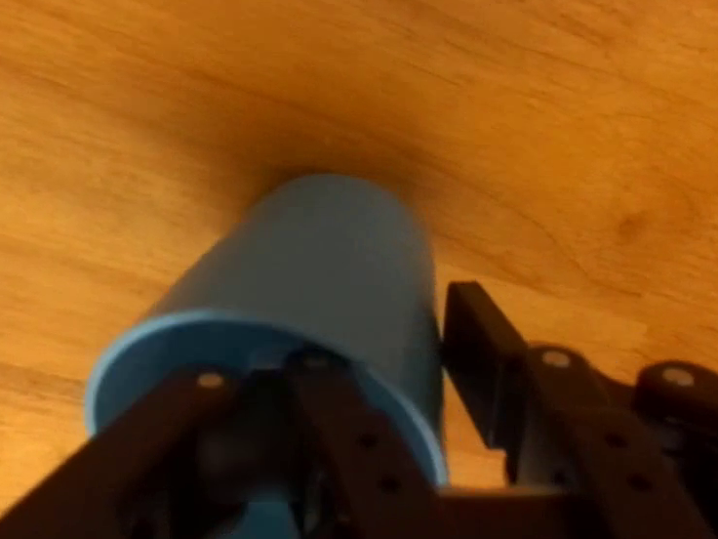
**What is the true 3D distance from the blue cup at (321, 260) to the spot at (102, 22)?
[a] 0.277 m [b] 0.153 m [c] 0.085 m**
c

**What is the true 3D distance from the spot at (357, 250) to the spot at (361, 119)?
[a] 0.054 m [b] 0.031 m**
a

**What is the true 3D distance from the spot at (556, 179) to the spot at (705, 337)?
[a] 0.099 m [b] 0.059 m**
a

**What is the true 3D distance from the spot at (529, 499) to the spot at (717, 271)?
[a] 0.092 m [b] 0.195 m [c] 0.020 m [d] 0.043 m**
b

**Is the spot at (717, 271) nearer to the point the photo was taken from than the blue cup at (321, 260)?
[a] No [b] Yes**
a

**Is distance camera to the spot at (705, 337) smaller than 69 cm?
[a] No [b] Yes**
b

